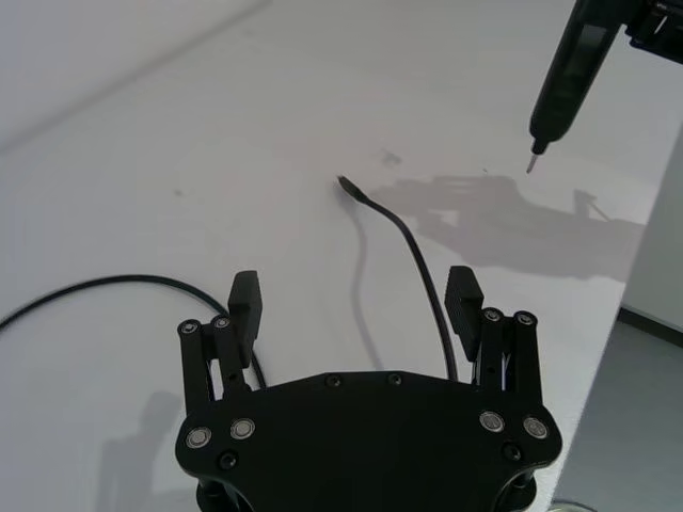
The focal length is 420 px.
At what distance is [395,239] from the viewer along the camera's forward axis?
14.11 inches

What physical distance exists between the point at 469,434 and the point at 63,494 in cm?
26.3

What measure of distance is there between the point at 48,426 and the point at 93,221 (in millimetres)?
174

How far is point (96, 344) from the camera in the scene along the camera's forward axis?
0.308m

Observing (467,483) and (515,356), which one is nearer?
(467,483)

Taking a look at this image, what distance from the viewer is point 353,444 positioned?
102 millimetres

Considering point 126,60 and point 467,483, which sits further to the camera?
point 126,60

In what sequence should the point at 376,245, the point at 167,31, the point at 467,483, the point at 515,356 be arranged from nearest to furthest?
the point at 467,483 < the point at 515,356 < the point at 376,245 < the point at 167,31

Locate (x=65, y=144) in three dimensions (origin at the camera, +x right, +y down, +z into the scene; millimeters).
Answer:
(-290, -120, 439)

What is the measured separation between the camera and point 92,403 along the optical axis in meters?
0.282

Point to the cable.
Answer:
[423,267]

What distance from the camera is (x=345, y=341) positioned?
29.8cm

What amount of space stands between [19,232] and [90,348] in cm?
14.2

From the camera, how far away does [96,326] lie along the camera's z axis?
12.43 inches

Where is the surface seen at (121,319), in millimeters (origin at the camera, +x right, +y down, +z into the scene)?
(-168, 47, 319)

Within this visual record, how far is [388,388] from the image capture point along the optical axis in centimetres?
11.6

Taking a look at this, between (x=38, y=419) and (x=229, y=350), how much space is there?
8.70 inches

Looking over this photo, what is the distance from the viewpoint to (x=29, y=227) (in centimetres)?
36.4
